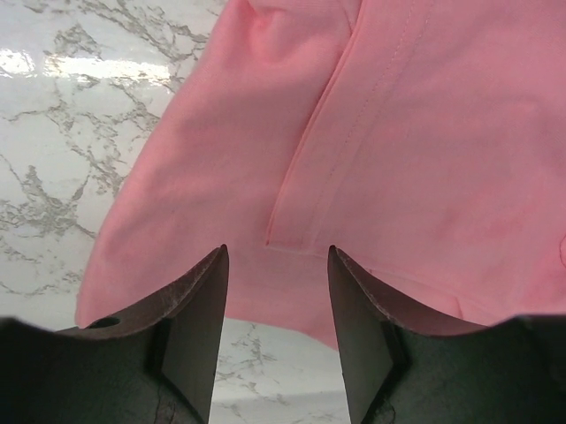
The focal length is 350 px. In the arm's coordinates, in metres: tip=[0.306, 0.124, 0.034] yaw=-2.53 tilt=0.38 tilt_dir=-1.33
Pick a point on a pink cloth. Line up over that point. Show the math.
Pink cloth: at (390, 132)
Where the gripper would land: (270, 231)
Error right in the picture ≈ 0.054 m
Error up in the picture ≈ 0.048 m
Picture right, in the arm's axes = (cos(yaw), sin(yaw)) = (cos(-2.53), sin(-2.53)) = (-0.819, -0.574)
Picture up, in the arm's axes = (-sin(yaw), cos(yaw)) = (0.574, -0.819)
Move = error right * picture right + error up * picture up = 0.054 * (-0.819, -0.574) + 0.048 * (0.574, -0.819) = (-0.017, -0.070) m
New position = tip + move = (0.306, 0.124) + (-0.017, -0.070) = (0.289, 0.054) m
Length of the move = sqrt((-0.017)^2 + (-0.070)^2) = 0.072 m
Lined up before the move (within 0.02 m)? 0.072 >= 0.02, so no
